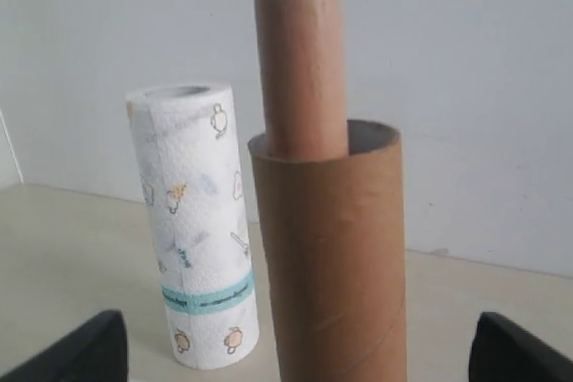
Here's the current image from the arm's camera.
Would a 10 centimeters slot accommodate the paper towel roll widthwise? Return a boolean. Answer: true
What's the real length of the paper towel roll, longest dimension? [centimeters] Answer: 24.9 centimeters
